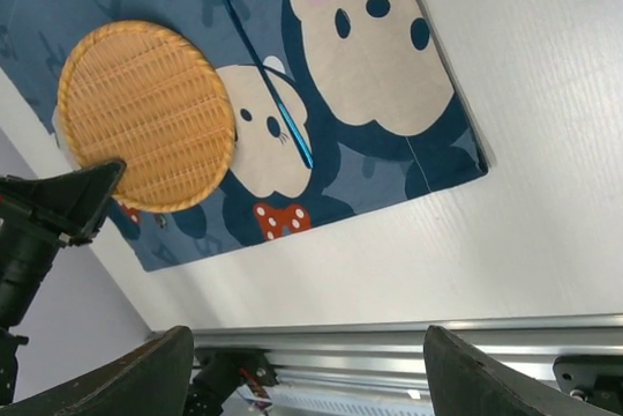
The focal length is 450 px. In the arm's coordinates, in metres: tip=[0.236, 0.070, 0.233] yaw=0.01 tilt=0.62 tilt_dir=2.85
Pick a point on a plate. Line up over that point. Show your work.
Plate: pixel (147, 116)
Where the gripper would land: (504, 119)
Offset right in the image ≈ -0.332 m
Offset up in the image ≈ -0.065 m
Image right, in the arm's axes = (cos(yaw), sin(yaw)) = (cos(0.01), sin(0.01)) = (1.000, 0.010)
Image up, in the arm's axes = (-sin(yaw), cos(yaw)) = (-0.010, 1.000)
Move = offset right × image right + offset up × image up = -0.332 × (1.000, 0.010) + (-0.065) × (-0.010, 1.000) = (-0.331, -0.068) m
Goal = tip + move = (0.236, 0.070) + (-0.331, -0.068) = (-0.095, 0.002) m
Distance to move = √((-0.331)² + (-0.068)²) = 0.338 m
Lined up to begin with (within 0.02 m)? 0.338 ≥ 0.02, so no
